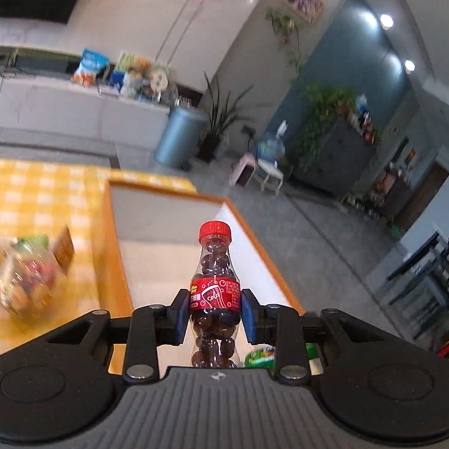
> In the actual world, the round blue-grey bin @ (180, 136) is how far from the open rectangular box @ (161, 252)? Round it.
About 126 cm.
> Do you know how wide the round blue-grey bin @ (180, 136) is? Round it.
About 23 cm.
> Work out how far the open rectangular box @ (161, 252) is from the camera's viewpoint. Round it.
About 42 cm.
